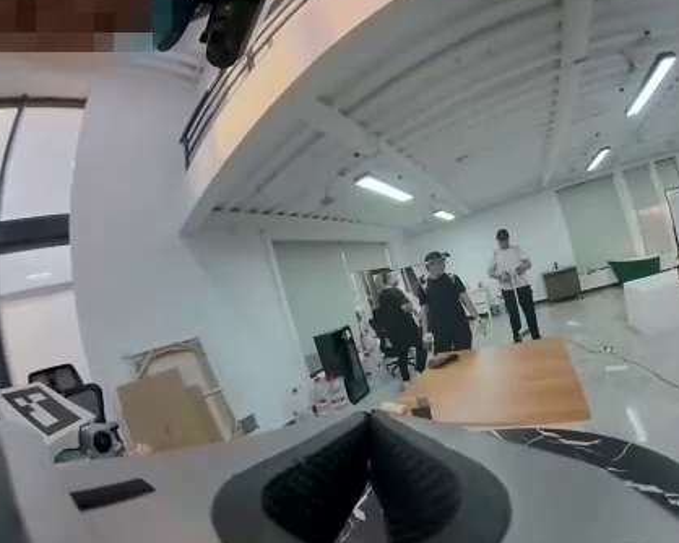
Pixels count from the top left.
Estimate how far from the lens the surface at 164,361 is. Use cm. Digits only.
Answer:
226
Work out how far the surface at 164,361 is from the surface at 182,95. Use cm. Digits only.
Answer:
379
Does the surface at 182,95 appear deeper in the image than the surface at 198,121? (Y/N)
Answer:
Y.
